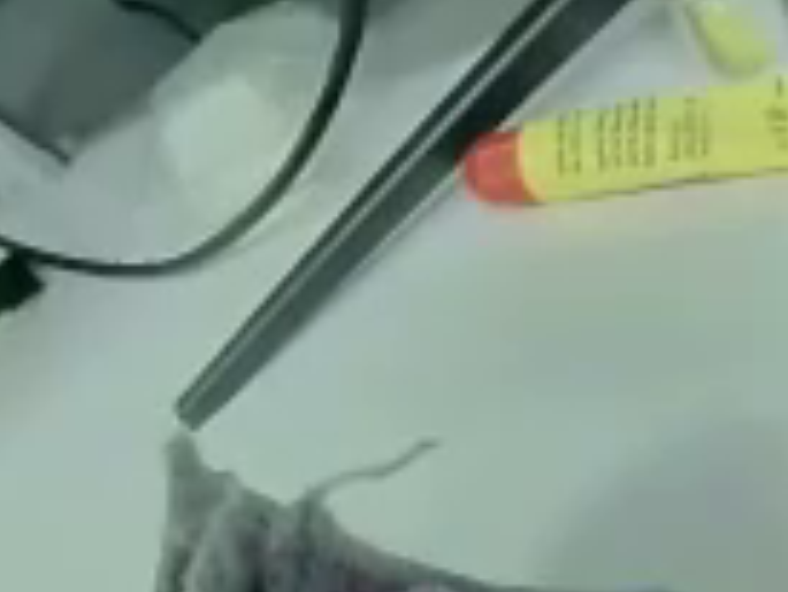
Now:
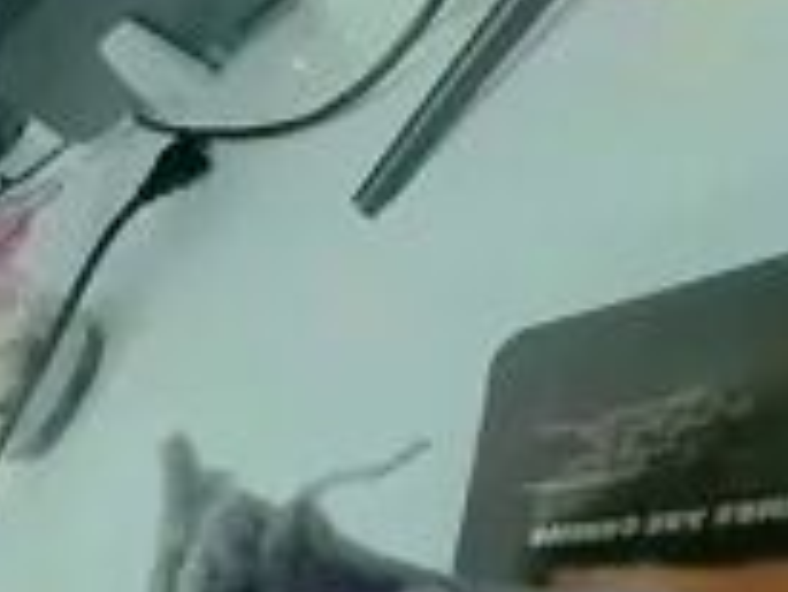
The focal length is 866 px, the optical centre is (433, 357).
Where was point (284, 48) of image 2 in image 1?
[130, 181]
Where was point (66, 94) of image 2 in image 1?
out of view
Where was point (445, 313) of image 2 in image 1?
hidden
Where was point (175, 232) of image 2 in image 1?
out of view
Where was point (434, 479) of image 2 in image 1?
out of view
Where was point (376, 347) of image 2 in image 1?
out of view
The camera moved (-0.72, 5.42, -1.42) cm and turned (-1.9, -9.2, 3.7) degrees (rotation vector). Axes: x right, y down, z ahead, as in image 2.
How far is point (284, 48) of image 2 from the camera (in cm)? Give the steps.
Match in image 1: (130, 181)
Lens distortion: too large to triangulate
Depth ≈ 38.4 cm
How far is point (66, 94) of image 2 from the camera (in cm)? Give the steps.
Match in image 1: out of view, so can't triangulate
Depth ≈ 49.3 cm
